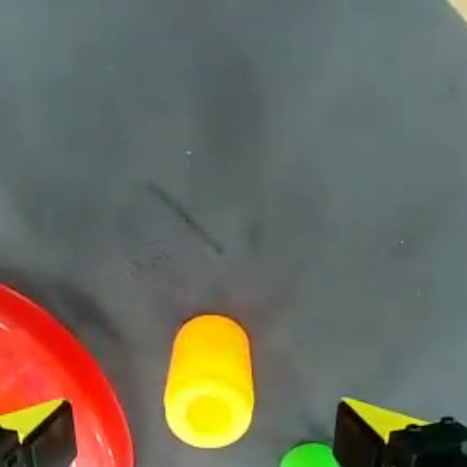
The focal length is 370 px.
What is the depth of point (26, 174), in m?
0.141
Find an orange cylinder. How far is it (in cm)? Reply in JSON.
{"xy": [209, 385], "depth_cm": 10.3}
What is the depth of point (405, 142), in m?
0.135
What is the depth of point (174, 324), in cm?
15.2
